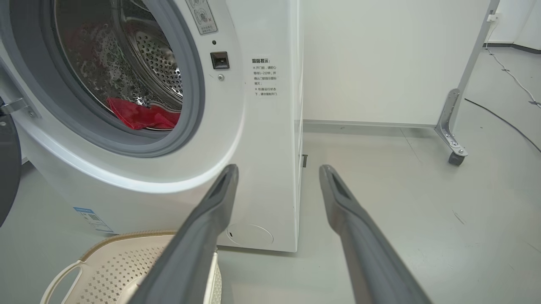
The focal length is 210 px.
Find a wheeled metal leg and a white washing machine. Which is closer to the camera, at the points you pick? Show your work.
Wheeled metal leg: at (442, 128), depth ~ 79.4 cm
White washing machine: at (151, 92), depth ~ 63.5 cm
Compare the depths: 63.5 < 79.4
Closer: white washing machine
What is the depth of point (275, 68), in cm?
24.5
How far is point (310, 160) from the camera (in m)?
0.811
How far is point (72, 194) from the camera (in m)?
0.468
